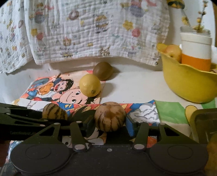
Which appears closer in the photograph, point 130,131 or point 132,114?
point 130,131

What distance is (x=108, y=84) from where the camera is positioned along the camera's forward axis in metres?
0.292

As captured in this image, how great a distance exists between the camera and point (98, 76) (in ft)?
0.981

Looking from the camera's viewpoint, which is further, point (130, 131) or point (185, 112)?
point (185, 112)

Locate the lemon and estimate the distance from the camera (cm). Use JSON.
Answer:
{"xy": [89, 85], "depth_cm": 22.7}

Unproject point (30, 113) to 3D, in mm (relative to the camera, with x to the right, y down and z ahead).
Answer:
(-154, 40, 149)

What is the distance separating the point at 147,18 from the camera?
19.6cm

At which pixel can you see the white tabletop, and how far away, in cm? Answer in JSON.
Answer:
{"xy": [135, 86], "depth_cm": 26.4}

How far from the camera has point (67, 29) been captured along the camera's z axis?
24.5 centimetres

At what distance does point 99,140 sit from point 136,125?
8.5cm

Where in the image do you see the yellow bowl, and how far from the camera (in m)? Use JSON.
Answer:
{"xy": [188, 84], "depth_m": 0.149}

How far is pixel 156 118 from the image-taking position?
0.163 m

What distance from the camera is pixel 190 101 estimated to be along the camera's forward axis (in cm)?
18.4

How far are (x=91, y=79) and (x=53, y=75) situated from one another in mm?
263

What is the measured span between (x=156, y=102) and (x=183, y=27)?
0.599ft

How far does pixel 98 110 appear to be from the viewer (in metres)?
0.138

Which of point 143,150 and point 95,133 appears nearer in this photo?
point 143,150

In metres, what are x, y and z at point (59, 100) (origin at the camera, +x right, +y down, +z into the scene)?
(-0.142, 0.020, 0.263)

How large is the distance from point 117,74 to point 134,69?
2.46 inches

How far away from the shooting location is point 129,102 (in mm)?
223

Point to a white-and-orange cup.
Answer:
[195,54]
